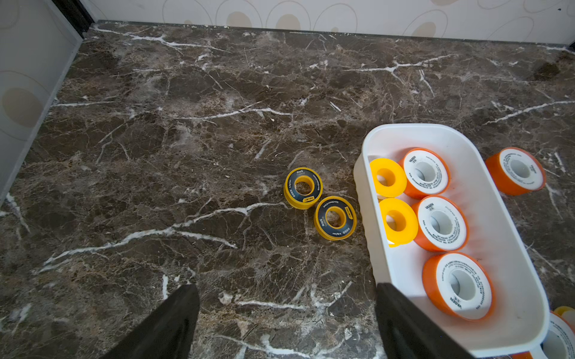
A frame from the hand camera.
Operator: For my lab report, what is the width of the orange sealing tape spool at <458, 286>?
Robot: 3 inches
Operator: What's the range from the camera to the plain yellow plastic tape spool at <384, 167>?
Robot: 12 inches
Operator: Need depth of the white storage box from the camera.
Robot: 8 inches
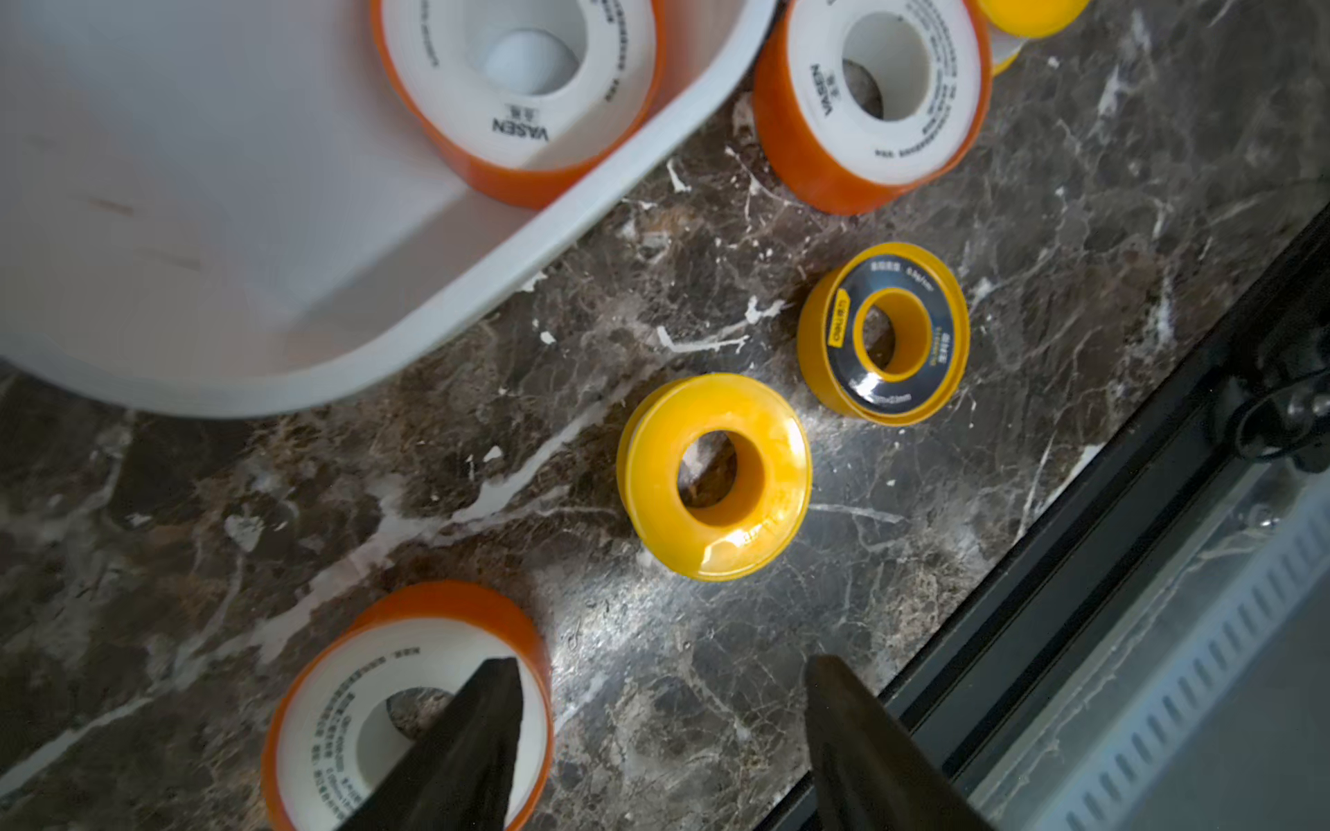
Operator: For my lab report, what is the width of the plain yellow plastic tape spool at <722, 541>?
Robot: 2 inches
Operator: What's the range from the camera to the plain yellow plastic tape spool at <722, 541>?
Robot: 5 inches
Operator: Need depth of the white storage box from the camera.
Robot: 5 inches
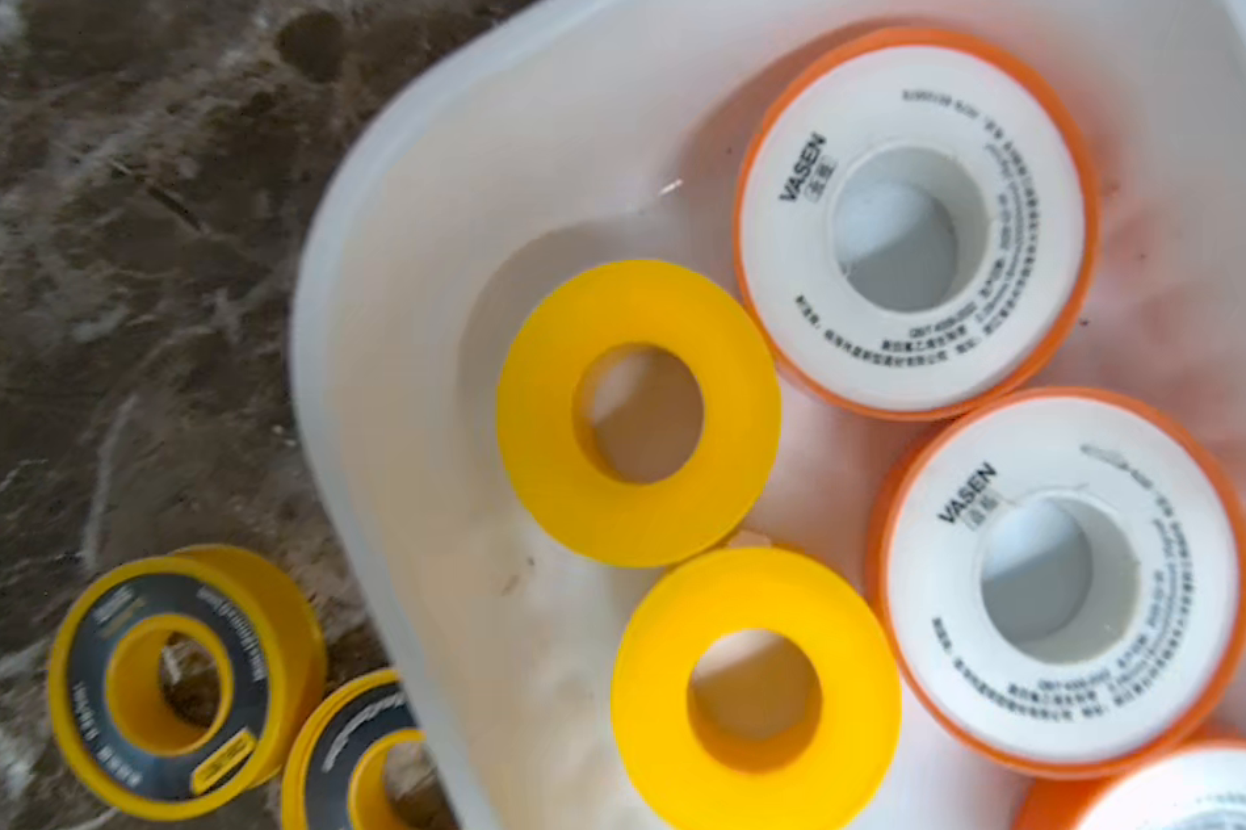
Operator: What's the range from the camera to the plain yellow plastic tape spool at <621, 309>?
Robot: 7 inches
